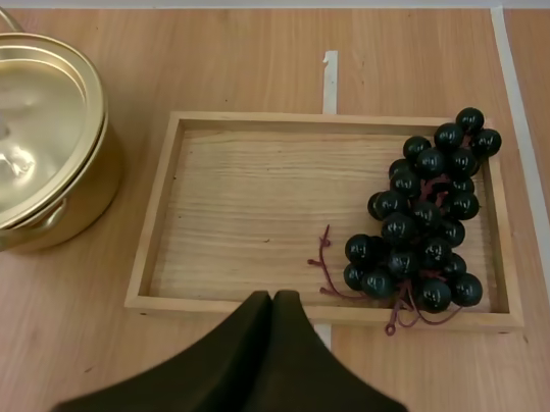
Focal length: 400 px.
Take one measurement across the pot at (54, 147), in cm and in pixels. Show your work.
Physical span ≈ 15.2 cm
Opposite edges: (55, 40), (55, 244)
Span in pixels = 244 − 40 = 204 px
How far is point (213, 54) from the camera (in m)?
0.380
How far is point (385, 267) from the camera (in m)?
0.249
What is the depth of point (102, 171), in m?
0.287
